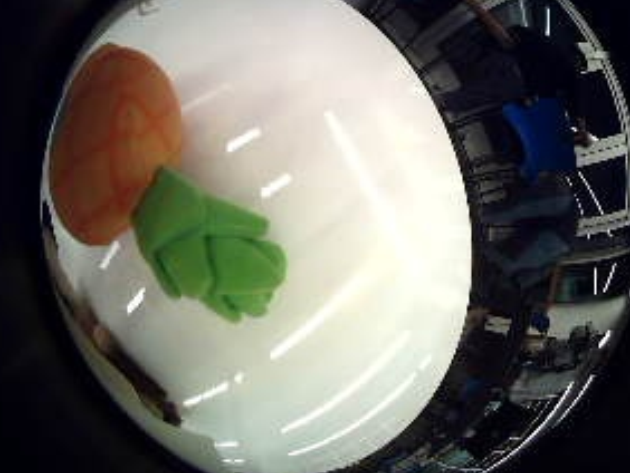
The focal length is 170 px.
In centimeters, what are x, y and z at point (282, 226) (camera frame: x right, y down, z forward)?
(-1.8, -0.5, 9.5)

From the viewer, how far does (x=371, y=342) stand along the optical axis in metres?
0.120

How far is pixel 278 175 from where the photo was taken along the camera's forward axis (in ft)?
0.299

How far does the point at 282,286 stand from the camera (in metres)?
0.098

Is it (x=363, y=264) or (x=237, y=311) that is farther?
(x=363, y=264)

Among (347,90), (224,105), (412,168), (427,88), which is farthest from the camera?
(427,88)

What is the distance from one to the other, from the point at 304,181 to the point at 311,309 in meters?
0.078

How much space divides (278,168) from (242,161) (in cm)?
2.1

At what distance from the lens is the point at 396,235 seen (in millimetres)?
119

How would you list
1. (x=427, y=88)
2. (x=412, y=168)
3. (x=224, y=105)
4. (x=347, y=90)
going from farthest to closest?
(x=427, y=88) → (x=412, y=168) → (x=347, y=90) → (x=224, y=105)

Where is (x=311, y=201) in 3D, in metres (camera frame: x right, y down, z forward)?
(-0.002, -0.020, 0.098)

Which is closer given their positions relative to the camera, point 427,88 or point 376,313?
point 376,313

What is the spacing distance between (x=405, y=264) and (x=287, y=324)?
0.318ft

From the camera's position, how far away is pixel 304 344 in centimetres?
10.5

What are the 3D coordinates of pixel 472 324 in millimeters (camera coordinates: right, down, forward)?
(862, 586, 660)

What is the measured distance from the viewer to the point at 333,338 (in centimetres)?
11.0

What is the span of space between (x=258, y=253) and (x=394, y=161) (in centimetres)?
11.7

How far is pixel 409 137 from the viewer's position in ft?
0.386

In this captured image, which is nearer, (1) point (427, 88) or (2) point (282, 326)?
(2) point (282, 326)

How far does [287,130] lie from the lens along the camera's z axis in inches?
3.52

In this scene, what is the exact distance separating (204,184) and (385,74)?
0.608 ft

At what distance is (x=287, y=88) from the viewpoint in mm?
85

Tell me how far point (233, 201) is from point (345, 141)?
8.1 cm
